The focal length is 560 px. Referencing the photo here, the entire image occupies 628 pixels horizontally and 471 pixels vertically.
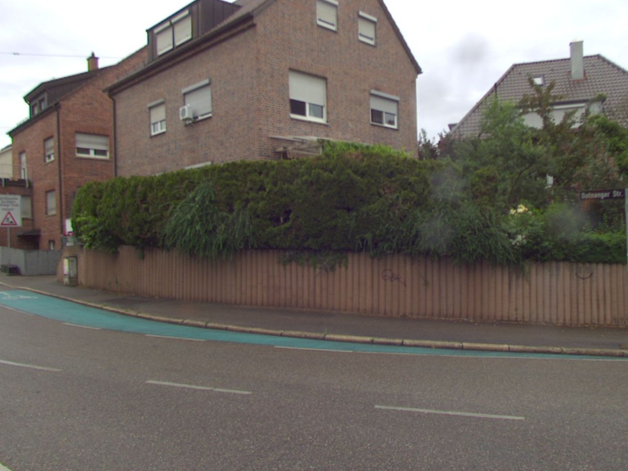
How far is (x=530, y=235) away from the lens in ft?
44.9

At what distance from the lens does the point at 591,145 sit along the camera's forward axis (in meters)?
22.3

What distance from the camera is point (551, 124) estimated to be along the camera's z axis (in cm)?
2390

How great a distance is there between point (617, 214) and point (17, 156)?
112 ft

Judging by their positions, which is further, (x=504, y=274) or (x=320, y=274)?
(x=320, y=274)

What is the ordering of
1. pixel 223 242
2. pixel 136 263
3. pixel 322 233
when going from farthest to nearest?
pixel 136 263 > pixel 223 242 > pixel 322 233

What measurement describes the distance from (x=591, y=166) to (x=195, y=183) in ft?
50.1

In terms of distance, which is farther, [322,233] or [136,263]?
[136,263]

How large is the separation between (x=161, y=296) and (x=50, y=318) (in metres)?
4.12

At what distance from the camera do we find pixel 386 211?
14054 millimetres

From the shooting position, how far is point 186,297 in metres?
17.1

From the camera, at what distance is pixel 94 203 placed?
64.8 feet

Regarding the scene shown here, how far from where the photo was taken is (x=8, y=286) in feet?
81.3

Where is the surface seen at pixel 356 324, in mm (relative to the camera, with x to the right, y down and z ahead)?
(994, 2005, 12887)

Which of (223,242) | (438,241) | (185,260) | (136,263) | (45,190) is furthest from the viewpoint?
(45,190)

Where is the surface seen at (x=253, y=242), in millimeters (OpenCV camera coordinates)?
(-1642, 194, 15331)

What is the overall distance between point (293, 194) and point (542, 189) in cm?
1191

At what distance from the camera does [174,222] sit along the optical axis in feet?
53.2

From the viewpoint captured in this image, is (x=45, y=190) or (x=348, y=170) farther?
(x=45, y=190)

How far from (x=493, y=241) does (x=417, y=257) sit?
6.25ft

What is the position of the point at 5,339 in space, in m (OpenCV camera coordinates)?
(-5.77, 1.91, 10.68)

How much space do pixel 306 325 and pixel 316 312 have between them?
2228mm

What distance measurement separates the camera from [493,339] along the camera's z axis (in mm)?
10837
